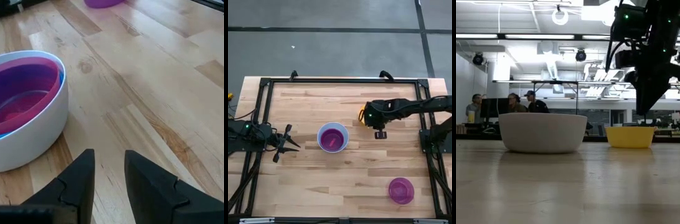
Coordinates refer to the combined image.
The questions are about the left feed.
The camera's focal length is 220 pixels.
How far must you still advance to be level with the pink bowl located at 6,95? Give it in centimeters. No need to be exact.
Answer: 19 centimeters
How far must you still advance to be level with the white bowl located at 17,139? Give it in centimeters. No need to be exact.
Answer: 7 centimeters
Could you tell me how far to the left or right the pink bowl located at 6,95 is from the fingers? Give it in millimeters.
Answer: 120 millimeters left
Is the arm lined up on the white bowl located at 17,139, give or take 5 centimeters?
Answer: no
